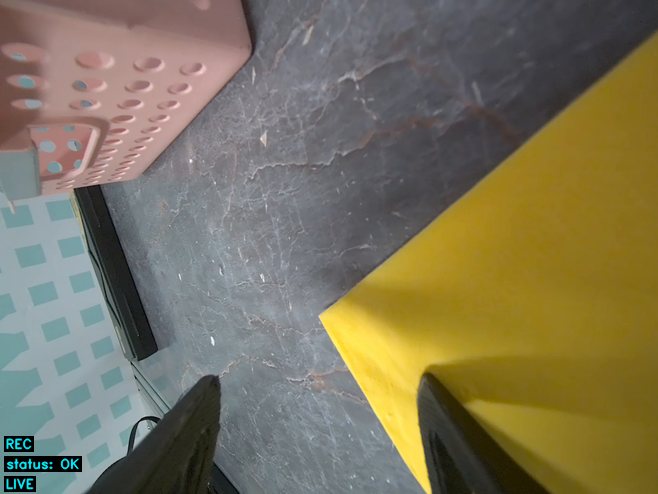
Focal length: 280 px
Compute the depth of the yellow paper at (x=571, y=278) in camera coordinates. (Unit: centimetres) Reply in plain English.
The depth of the yellow paper at (x=571, y=278) is 6.3 cm.
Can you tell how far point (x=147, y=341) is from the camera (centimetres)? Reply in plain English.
Point (x=147, y=341) has a depth from the camera of 35.1 cm.
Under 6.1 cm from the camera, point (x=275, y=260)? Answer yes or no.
no
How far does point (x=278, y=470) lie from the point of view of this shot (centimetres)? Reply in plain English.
Judging by eye, point (x=278, y=470) is 20.0 cm from the camera.
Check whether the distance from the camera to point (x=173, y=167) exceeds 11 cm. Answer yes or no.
yes
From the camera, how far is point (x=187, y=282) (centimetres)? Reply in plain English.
The estimated depth of point (x=187, y=282) from the camera is 22.6 cm.
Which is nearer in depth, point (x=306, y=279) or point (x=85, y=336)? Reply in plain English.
Weighing point (x=306, y=279) against point (x=85, y=336) for camera distance, the nearer is point (x=306, y=279).
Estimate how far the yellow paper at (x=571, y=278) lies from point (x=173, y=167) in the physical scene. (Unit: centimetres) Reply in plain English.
Point (x=173, y=167) and the yellow paper at (x=571, y=278) sit about 21.3 cm from each other.
